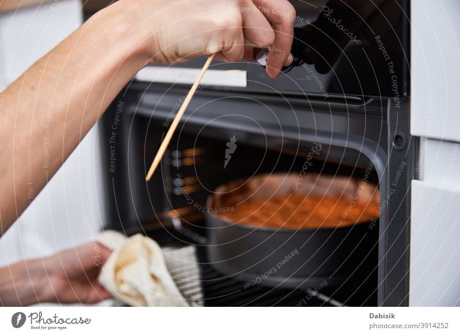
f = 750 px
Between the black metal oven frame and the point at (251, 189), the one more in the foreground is the black metal oven frame.
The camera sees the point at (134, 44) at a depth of 1138 mm.
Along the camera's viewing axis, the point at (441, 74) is 997 mm out.
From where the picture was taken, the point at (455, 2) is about 981 mm away.
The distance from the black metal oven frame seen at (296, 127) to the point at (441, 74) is 270 mm.
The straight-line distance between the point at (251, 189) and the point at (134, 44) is 630 mm.
